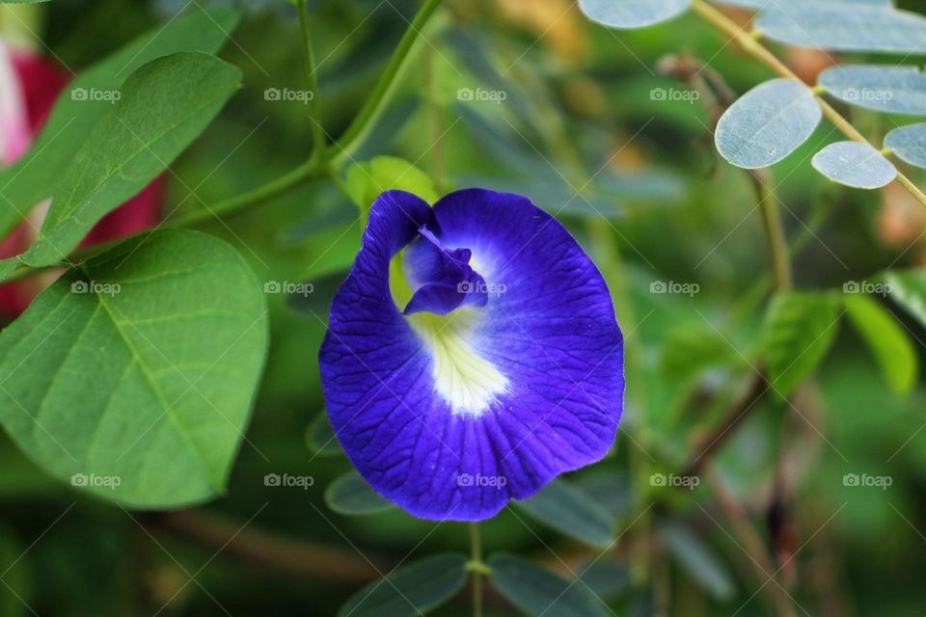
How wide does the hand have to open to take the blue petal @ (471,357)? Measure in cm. I'd say 3.8 centimeters.
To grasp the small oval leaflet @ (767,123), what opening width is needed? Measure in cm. It measures about 1.0 centimeters.
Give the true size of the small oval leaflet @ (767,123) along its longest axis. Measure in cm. Around 1.5 centimeters long.
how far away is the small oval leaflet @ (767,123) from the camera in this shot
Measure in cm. Roughly 20.3 centimeters from the viewpoint.
